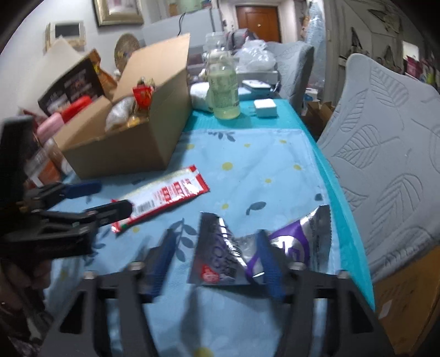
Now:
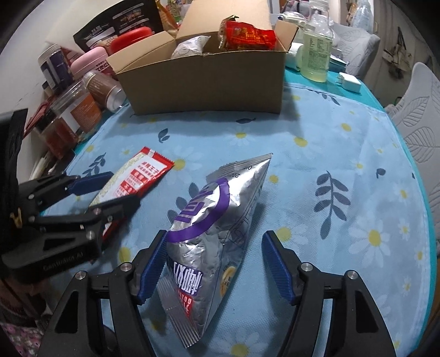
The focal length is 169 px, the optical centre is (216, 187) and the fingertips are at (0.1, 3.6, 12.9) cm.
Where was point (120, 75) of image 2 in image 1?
[62, 152]
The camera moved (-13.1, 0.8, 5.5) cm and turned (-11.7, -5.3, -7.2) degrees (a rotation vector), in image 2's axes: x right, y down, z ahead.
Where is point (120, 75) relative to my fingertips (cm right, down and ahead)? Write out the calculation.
Same point in image 1: (62, 152)
Lens distortion: too large to triangulate
Estimated depth ≈ 17.5 cm
Right of the camera ≈ -13.9 cm
Down from the camera ≈ -16.2 cm
From the fingertips = (right, down, depth) - fingertips = (-13.9, -16.2, 17.5) - (0.1, 3.6, 12.9) = (-14.0, -19.8, 4.6) cm
Between the fingers? no
